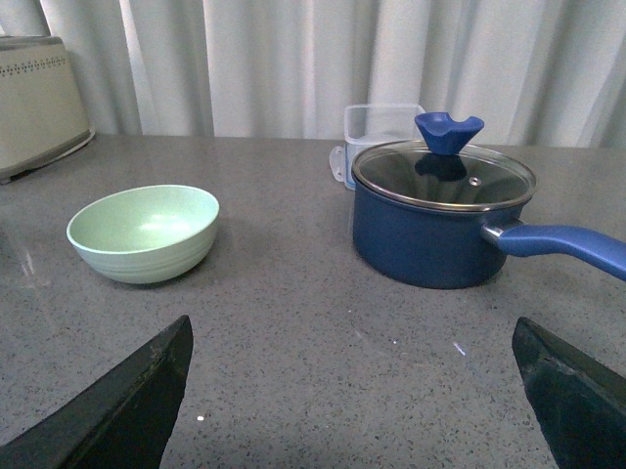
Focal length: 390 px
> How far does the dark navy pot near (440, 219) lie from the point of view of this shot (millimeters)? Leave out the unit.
316
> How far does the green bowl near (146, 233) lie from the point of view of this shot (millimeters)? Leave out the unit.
424
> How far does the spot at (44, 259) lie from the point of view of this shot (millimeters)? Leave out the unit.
404
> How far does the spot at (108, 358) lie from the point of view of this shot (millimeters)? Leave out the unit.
291
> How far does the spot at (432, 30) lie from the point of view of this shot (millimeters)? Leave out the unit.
661
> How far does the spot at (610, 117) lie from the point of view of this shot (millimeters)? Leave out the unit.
724
